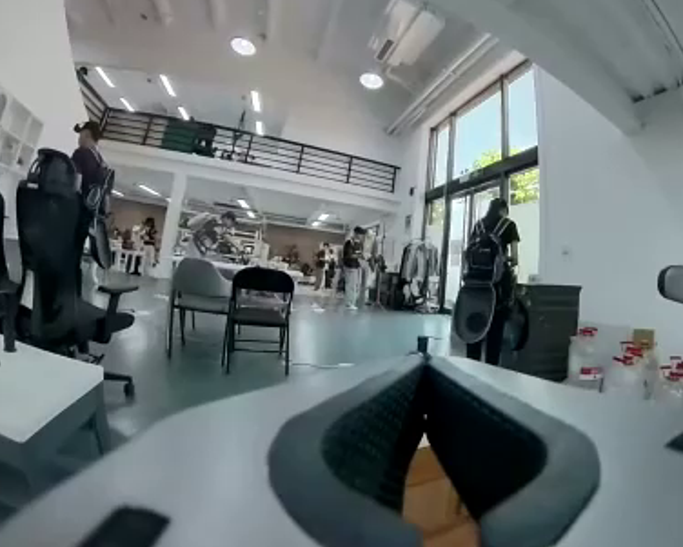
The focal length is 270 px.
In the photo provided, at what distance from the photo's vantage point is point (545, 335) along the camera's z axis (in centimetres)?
179.1

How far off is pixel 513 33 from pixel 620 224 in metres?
2.012

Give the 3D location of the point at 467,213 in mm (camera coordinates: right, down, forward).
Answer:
(2283, -1078, 4547)

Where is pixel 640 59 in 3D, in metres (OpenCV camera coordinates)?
(2.099, -1.551, 0.825)

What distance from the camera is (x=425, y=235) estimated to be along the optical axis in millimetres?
5883

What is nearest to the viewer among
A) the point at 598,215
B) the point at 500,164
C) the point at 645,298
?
the point at 645,298

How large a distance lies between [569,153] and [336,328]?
3607mm

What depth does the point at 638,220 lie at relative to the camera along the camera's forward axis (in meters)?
1.461

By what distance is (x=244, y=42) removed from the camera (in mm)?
4216

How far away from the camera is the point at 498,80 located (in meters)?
3.580

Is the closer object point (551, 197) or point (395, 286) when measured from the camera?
point (551, 197)

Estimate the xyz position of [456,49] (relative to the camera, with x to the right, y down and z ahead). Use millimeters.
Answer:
(2029, -4399, 3940)

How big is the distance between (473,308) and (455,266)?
3287 mm

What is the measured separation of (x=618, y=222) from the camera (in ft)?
5.440

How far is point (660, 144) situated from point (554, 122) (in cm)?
137.0

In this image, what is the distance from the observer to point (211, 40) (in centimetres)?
497.4

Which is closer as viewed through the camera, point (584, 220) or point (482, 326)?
point (482, 326)

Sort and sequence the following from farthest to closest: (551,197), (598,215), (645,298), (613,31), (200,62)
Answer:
(200,62) > (551,197) > (598,215) > (645,298) > (613,31)

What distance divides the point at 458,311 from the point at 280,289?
132.7 cm

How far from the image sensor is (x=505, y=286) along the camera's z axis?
5.873 feet

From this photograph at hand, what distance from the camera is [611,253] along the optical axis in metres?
1.753

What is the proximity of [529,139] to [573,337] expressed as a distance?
308.4cm

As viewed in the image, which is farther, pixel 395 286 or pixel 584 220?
pixel 395 286
